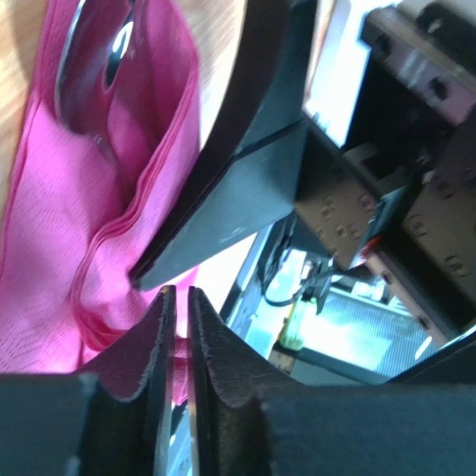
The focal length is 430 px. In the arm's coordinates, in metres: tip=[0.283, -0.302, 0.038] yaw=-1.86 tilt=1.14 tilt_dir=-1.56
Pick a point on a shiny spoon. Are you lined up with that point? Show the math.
Shiny spoon: at (98, 60)
Where the gripper would land, going straight down: (107, 271)
Offset right in the picture ≈ -0.004 m
Offset up in the picture ≈ 0.076 m
Picture right, in the arm's axes = (cos(yaw), sin(yaw)) = (cos(-1.86), sin(-1.86)) = (-0.285, -0.958)
Picture up, in the arm's axes = (-sin(yaw), cos(yaw)) = (0.958, -0.285)
Move = offset right × picture right + offset up × picture up = -0.004 × (-0.285, -0.958) + 0.076 × (0.958, -0.285) = (0.074, -0.018) m
New position = tip + move = (0.283, -0.302) + (0.074, -0.018) = (0.357, -0.320) m
Length of the move = √(0.074² + (-0.018)²) = 0.076 m
Lined up (within 0.02 m)? 0.076 ≥ 0.02, so no
